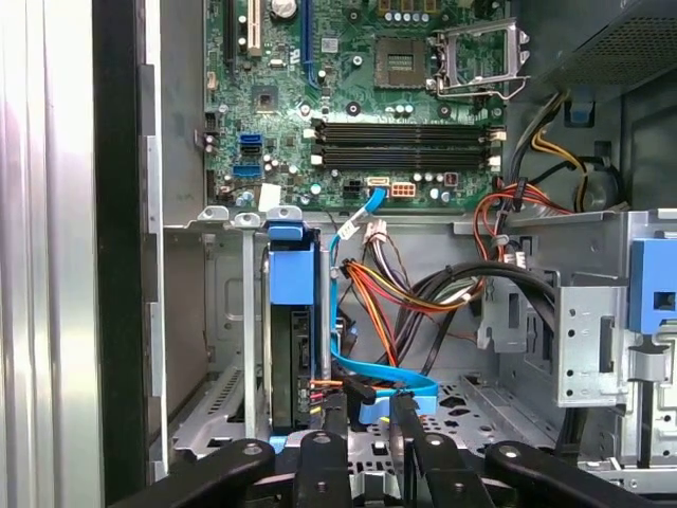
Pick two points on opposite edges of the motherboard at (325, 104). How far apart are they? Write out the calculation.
Physical size ≈ 24.3 cm
Opposite edges: (206, 103), (503, 106)
Size in the image = √((503 - 206)² + (106 - 103)²) = 297 px
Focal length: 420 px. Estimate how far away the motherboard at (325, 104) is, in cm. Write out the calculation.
Depth = focal length · physical size / size in the image = 420 · 24.3 / 297 = 34.4 cm
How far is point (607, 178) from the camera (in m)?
0.354
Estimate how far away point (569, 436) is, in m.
0.224
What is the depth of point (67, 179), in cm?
35.2
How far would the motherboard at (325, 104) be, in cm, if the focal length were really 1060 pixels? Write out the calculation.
Depth = focal length · physical size / size in the image = 1060 · 24.3 / 297 = 86.7 cm
